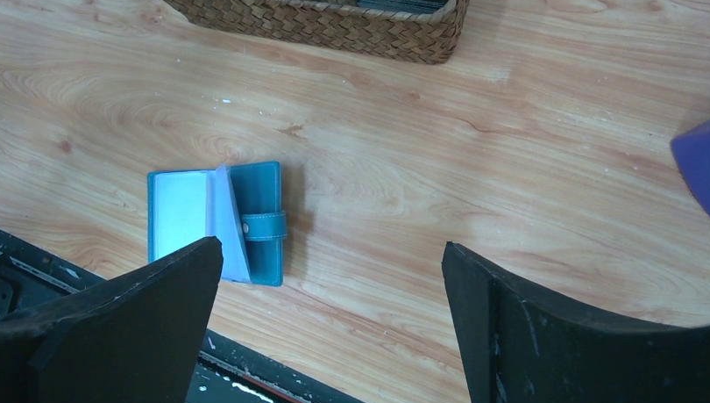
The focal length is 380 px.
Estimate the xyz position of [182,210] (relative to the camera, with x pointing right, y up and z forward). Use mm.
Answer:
(-162, -8, 349)

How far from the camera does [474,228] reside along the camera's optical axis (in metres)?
0.305

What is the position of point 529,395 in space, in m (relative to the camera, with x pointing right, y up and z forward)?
(0.036, -0.040, 0.078)

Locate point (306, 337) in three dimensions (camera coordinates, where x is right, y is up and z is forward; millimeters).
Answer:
(-43, -121, 333)

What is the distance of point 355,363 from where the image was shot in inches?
12.71

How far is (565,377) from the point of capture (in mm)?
65

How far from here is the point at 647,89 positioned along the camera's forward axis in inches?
11.09

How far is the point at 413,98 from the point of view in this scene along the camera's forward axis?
318 millimetres

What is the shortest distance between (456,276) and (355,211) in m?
0.200

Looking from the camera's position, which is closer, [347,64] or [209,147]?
[347,64]

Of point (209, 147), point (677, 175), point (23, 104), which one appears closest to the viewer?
point (677, 175)

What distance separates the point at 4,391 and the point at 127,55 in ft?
1.354

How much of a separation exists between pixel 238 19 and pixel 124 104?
0.163 meters

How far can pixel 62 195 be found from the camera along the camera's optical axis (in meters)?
0.395

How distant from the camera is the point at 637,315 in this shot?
0.917 feet

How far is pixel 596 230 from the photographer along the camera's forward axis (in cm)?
28.7

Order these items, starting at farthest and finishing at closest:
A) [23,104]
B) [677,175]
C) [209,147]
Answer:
[23,104]
[209,147]
[677,175]

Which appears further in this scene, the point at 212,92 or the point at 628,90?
the point at 212,92

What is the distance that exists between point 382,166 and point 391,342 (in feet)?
0.489

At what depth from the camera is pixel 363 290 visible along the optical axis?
0.323 meters

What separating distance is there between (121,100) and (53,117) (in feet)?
0.302

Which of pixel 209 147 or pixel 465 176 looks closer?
pixel 465 176

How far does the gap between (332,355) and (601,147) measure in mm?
273
